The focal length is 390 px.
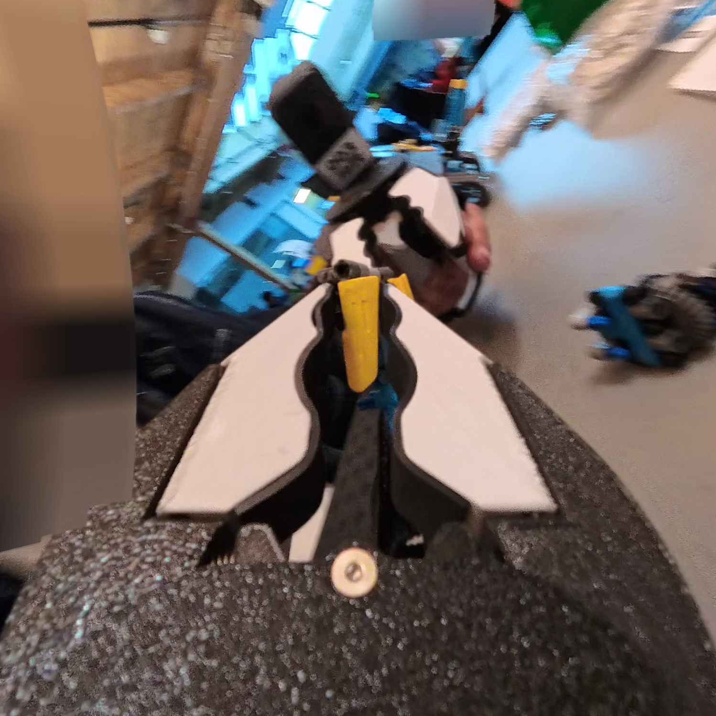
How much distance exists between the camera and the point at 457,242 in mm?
165

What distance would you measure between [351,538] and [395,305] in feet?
0.679

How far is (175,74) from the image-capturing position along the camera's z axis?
13.788ft

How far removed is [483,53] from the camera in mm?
2430

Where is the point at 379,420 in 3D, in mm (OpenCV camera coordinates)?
(19, 52, 342)

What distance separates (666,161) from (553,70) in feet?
0.758

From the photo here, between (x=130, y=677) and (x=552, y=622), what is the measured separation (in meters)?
0.049

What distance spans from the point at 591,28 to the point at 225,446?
488 mm

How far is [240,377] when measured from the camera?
0.091 meters

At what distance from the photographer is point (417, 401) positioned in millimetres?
85

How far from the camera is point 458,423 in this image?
8.0cm

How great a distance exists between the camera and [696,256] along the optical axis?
176mm

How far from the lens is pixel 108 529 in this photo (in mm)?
63

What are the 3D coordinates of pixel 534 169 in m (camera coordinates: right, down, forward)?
(0.194, -0.209, 0.405)

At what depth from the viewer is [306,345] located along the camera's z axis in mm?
101

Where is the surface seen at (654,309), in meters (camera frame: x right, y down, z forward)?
(0.116, -0.020, 0.149)

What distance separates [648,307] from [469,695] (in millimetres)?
155
